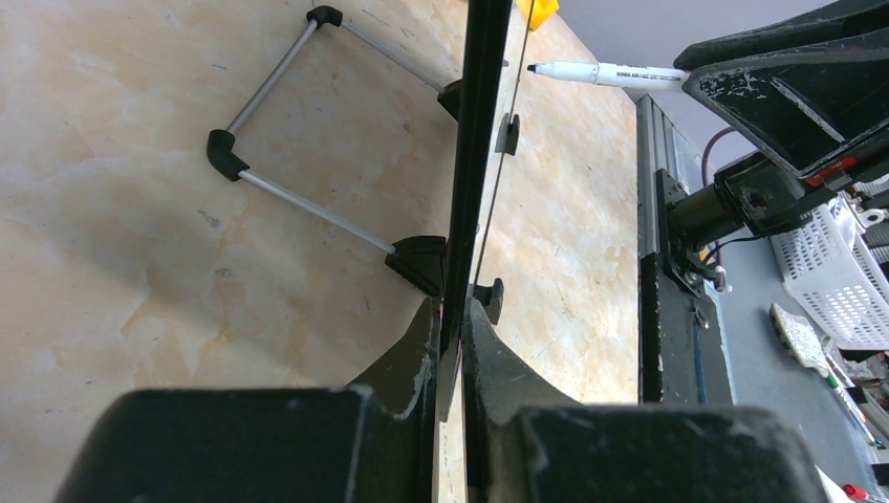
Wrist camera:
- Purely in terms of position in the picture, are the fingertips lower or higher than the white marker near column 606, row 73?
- Lower
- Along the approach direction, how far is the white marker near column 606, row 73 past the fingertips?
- 119 millimetres
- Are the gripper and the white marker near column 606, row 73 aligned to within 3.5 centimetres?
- No
